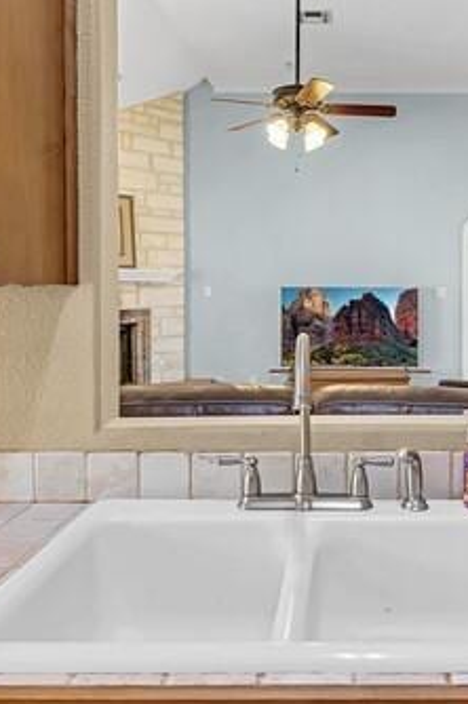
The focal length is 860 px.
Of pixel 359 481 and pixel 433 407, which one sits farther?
pixel 433 407

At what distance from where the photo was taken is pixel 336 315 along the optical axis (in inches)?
287

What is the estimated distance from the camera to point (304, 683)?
0.95 meters

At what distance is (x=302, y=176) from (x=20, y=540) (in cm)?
615

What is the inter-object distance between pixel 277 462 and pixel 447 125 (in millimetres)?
6152

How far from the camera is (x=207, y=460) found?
1604mm

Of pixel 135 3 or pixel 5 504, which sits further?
pixel 135 3

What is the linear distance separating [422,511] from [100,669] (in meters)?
0.66

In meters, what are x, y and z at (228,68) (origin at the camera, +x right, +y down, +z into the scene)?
(-0.03, -2.20, 6.60)

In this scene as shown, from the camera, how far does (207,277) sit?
7.33 m

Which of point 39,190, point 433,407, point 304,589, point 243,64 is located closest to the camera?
point 304,589

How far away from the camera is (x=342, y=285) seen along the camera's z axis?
7.29 meters

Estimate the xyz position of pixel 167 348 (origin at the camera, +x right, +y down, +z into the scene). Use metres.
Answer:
(-0.52, -0.04, 7.09)

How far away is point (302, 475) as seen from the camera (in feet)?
4.89

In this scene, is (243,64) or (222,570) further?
(243,64)

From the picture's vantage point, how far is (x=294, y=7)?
5.09 metres

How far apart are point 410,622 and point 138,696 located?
2.02 ft

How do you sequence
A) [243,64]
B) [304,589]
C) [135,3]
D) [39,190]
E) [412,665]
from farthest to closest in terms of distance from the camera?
[243,64] → [135,3] → [39,190] → [304,589] → [412,665]

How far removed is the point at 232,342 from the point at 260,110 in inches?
77.7

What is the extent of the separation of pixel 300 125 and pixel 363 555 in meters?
3.78

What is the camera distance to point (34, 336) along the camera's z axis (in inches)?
64.7

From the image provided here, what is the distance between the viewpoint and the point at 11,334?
5.41 ft

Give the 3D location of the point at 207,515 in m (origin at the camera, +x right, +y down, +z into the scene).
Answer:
(-0.04, 0.27, 1.48)
